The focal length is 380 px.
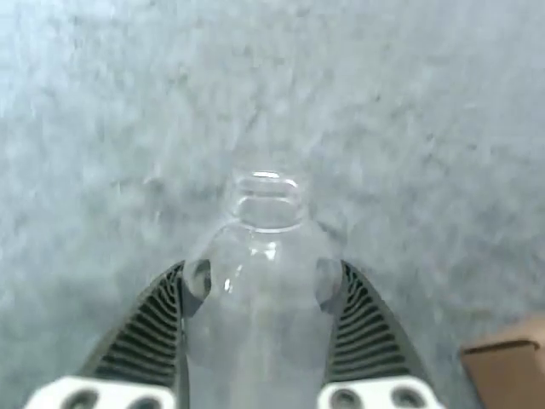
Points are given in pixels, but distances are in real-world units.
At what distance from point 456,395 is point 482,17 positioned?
0.966ft

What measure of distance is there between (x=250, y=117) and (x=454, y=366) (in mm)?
177

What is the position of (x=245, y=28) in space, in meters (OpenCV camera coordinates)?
(-0.024, -0.123, 0.269)

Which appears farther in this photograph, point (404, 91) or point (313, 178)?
point (404, 91)

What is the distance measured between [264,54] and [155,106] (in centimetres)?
8.2

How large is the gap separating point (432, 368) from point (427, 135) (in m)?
0.143

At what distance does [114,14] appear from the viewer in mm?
256

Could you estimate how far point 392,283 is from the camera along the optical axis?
206 millimetres

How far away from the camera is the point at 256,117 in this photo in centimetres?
23.8

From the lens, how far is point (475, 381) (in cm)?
18.4

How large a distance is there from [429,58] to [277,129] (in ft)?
0.456

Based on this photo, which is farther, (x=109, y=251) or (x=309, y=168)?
(x=309, y=168)

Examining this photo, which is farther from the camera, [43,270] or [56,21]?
[56,21]

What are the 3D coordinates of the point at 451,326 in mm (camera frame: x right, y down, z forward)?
(89, 63, 201)

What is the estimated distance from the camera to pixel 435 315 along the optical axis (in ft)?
0.662

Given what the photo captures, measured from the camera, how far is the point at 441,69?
0.932ft

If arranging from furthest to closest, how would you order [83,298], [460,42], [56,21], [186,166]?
[460,42]
[56,21]
[186,166]
[83,298]

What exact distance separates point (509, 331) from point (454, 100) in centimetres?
16.3

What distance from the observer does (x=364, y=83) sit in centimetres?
26.4

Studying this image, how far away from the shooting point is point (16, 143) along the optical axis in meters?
0.207

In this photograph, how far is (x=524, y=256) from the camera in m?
0.228

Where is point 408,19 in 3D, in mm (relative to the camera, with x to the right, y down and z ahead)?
(100, -145, 301)

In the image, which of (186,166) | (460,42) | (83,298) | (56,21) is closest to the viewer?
(83,298)
